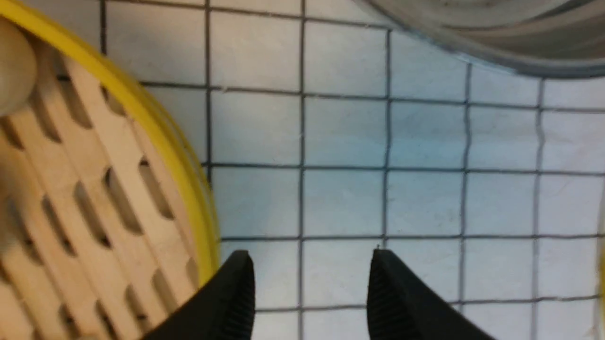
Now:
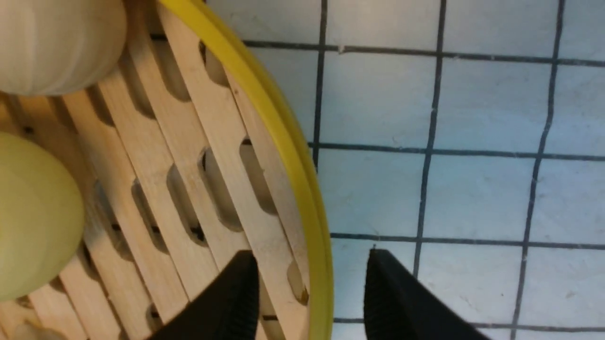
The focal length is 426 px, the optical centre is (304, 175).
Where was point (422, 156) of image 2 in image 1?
[297, 171]
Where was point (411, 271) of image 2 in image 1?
[297, 265]
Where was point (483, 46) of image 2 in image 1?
[334, 87]
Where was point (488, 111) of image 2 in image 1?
[343, 135]
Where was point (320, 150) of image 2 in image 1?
[213, 168]
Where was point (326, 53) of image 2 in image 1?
[212, 92]
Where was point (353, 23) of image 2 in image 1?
[234, 69]
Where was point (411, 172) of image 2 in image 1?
[289, 184]
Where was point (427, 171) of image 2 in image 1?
[302, 183]
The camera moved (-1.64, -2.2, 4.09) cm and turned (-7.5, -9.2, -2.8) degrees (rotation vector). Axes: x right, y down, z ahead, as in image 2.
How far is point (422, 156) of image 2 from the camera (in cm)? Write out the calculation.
Same point in image 1: (297, 171)
Lens distortion: small
Corrected for the turn = (297, 171) rotated by (7.5, 9.2, 2.8) degrees = (368, 116)
Disparity in x = 368 − 422 = -54 px
Pixels from centre = 368 − 304 = 64 px
Depth = (focal length × move right − pixels from centre × move ahead) ÷ disparity = (426 × (-1.64) − 64 × 4.09) ÷ (-54) = (-698.64 − 261.76) ÷ (-54) = -960.4 ÷ (-54) = 17.8 cm
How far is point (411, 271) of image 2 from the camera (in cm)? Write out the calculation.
Same point in image 1: (297, 265)
Lens distortion: small
Corrected for the turn = (297, 265) rotated by (7.5, 9.2, 2.8) degrees = (362, 210)
Disparity in y = 210 − 271 = -61 px
Pixels from centre = 210 − 175 = 35 px
Depth = (focal length × move down − pixels from centre × move ahead) ÷ disparity = (426 × (-2.2) − 35 × 4.09) ÷ (-61) = (-937.2 − 143.15) ÷ (-61) = -1080.35 ÷ (-61) = 17.7 cm
